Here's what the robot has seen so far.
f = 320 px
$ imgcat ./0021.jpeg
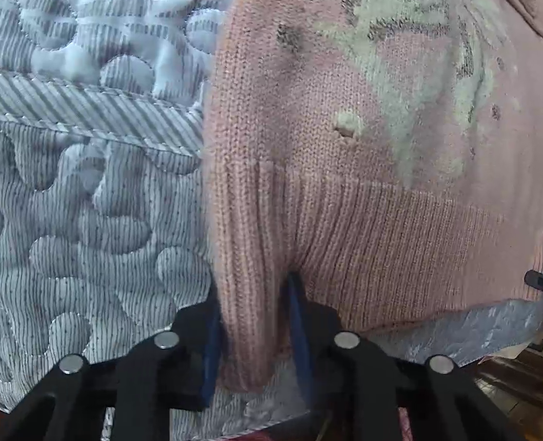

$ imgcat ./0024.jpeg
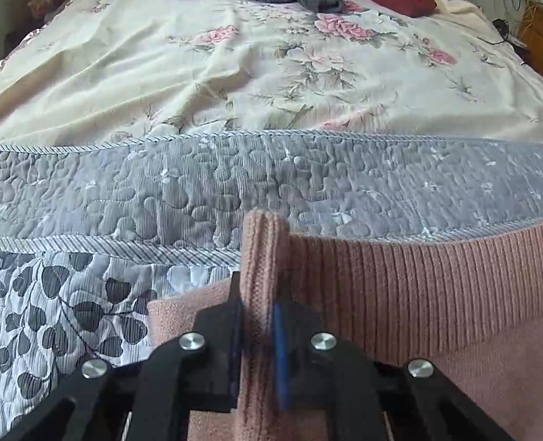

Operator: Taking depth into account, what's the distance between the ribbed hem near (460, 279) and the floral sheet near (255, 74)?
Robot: The distance from the ribbed hem near (460, 279) to the floral sheet near (255, 74) is 438 millimetres.
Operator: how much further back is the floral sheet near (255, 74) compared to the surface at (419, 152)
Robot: The depth offset of the floral sheet near (255, 74) relative to the surface at (419, 152) is 90 millimetres.
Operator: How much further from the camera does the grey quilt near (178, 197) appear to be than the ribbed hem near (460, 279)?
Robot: Along the optical axis, the grey quilt near (178, 197) is offset behind the ribbed hem near (460, 279) by 112 millimetres.
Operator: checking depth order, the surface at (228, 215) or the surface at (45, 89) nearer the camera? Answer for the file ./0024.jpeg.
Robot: Of the surface at (228, 215) and the surface at (45, 89), nearest the camera position is the surface at (228, 215).
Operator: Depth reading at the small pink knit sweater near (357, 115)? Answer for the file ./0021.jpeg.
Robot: The camera sees the small pink knit sweater near (357, 115) at a depth of 112 millimetres.
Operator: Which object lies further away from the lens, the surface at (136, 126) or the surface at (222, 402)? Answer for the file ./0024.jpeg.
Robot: From the camera's viewpoint, the farther of the surface at (136, 126) and the surface at (222, 402) is the surface at (136, 126).
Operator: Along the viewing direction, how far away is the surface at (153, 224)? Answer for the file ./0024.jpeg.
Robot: The surface at (153, 224) lies at roughly 258 millimetres from the camera.
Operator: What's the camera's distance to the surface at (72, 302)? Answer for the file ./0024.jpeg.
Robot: The picture puts the surface at (72, 302) at a depth of 197 millimetres.
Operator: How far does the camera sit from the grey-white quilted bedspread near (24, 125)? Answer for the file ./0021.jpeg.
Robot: Seen from the camera, the grey-white quilted bedspread near (24, 125) lies at a depth of 71 millimetres.
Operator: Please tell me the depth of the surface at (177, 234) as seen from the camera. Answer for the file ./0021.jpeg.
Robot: In camera coordinates, the surface at (177, 234) has a depth of 102 millimetres.
